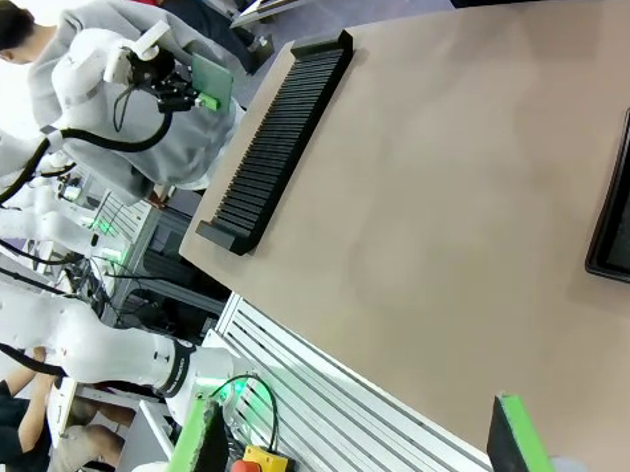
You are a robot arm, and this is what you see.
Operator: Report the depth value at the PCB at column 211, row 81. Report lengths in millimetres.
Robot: about 810 mm
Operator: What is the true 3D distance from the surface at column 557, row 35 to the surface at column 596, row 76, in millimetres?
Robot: about 104 mm
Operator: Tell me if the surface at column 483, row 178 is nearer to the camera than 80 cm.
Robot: yes
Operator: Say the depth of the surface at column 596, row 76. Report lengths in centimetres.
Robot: about 48 cm
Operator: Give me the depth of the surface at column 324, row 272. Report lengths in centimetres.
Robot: about 71 cm
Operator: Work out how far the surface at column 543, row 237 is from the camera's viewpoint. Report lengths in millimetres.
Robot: about 468 mm
